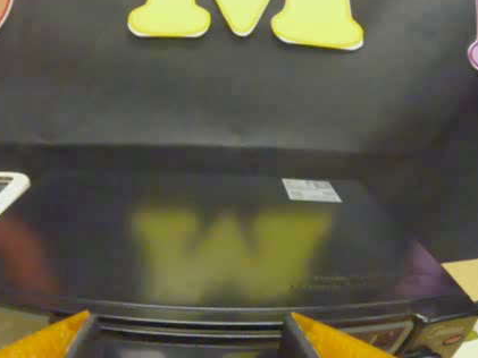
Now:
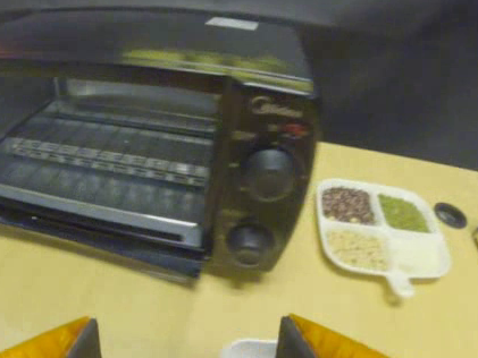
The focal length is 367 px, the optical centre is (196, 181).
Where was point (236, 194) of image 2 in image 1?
out of view
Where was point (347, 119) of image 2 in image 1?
hidden
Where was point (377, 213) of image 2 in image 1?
hidden
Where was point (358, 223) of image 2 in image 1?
hidden
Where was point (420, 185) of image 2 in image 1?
hidden
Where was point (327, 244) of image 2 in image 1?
out of view
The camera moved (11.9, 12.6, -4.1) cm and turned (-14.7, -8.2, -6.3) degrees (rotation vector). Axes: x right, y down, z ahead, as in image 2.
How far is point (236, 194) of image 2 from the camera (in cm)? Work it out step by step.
In image 1: out of view, so can't triangulate
Depth by eye ≈ 24.3 cm
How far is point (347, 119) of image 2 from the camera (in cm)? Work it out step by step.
In image 1: hidden, so can't triangulate
Depth by eye ≈ 59.9 cm
